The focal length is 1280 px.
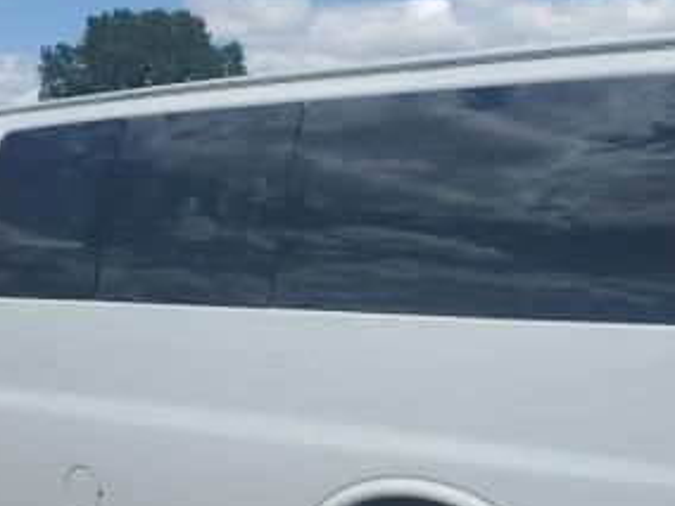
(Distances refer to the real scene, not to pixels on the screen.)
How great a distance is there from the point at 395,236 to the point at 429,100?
385mm

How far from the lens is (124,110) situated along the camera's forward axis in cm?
439

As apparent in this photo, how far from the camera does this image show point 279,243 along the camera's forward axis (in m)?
3.78

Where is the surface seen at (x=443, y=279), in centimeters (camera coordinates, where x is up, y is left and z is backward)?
(-7, -28, -338)

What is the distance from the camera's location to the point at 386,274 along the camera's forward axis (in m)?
3.51

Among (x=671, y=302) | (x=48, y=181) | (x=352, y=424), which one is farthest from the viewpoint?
(x=48, y=181)

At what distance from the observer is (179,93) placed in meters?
4.26

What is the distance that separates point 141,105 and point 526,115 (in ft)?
5.03

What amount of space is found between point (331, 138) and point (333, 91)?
146mm

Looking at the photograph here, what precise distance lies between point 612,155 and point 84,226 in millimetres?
1968

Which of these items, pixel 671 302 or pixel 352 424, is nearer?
pixel 671 302

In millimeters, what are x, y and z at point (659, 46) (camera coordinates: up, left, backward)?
(504, -788, -3141)

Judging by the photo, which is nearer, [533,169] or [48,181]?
[533,169]

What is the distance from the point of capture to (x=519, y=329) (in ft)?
10.4

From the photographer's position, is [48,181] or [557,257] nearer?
[557,257]

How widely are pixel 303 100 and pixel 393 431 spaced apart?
3.48 feet

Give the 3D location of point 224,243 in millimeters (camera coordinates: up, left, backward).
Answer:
(27, 342, -3917)

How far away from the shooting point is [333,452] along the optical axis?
3.52m

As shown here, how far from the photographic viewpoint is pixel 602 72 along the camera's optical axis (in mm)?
3215

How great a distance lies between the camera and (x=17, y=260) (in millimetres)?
4580

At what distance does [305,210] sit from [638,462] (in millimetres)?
1284

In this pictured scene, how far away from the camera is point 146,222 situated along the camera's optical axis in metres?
4.18

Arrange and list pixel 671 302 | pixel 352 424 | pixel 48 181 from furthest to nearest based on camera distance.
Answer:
pixel 48 181 → pixel 352 424 → pixel 671 302
